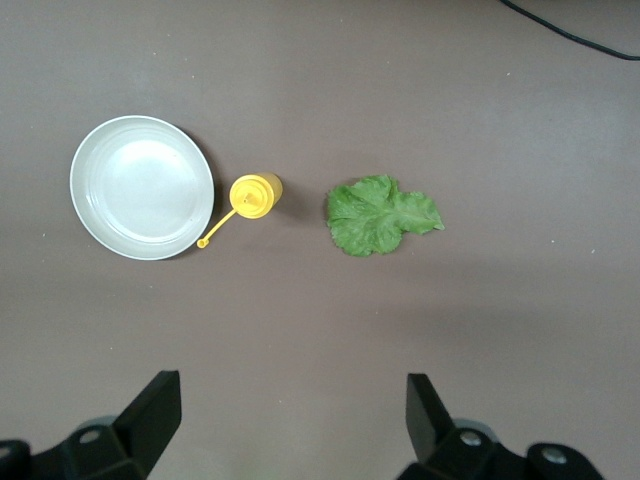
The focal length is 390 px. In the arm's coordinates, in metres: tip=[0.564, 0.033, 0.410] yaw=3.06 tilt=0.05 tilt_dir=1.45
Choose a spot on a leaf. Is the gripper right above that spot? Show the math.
Leaf: pixel (372, 214)
Going straight down, the gripper lands at: (312, 236)
Error right in the picture: about 0.086 m
Error up in the picture: about 0.033 m
Picture right, in the arm's axes = (cos(yaw), sin(yaw)) = (cos(3.06), sin(3.06)) = (-0.997, 0.082)
Picture up, in the arm's axes = (-sin(yaw), cos(yaw)) = (-0.082, -0.997)
Move = error right * picture right + error up * picture up = 0.086 * (-0.997, 0.082) + 0.033 * (-0.082, -0.997) = (-0.088, -0.026) m
New position = tip + move = (0.564, 0.033) + (-0.088, -0.026) = (0.476, 0.007) m
Distance to move = sqrt((-0.088)^2 + (-0.026)^2) = 0.092 m
Lined up (within 0.02 m)? 0.092 >= 0.02, so no
